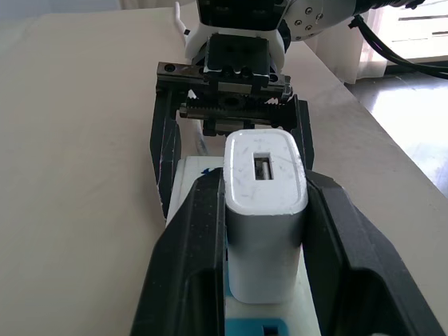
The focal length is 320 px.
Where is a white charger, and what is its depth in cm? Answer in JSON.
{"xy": [263, 168], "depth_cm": 9.3}
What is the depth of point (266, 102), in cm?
18.0
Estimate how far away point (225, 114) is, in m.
0.18
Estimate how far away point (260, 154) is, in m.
0.10
